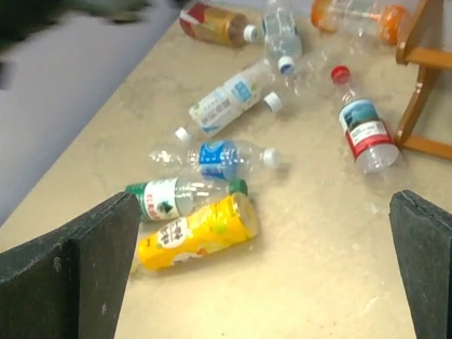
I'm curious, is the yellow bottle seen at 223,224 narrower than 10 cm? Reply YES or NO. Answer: YES
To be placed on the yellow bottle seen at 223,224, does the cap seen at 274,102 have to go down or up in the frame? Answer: Down
